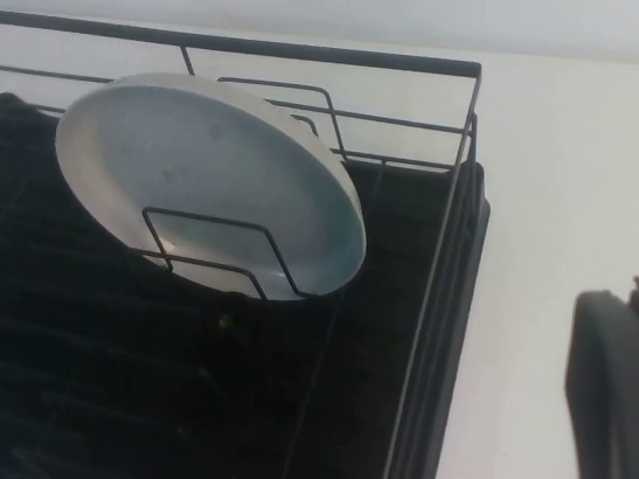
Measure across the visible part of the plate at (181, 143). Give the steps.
Actual size ≈ 18.4 cm
Edge pixels: (59, 120), (365, 235)
Size in the image = √((365 − 59)² + (235 − 120)²) = 327 px
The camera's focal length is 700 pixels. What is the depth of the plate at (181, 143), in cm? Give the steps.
Distance = focal length × actual size ÷ size in the image = 700 × 18.4 ÷ 327 = 39.4 cm
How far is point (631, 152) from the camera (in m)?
0.549
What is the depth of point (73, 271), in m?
0.514
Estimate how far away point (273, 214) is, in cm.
42.6
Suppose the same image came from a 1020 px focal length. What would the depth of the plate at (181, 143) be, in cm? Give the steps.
Distance = focal length × actual size ÷ size in the image = 1020 × 18.4 ÷ 327 = 57.4 cm
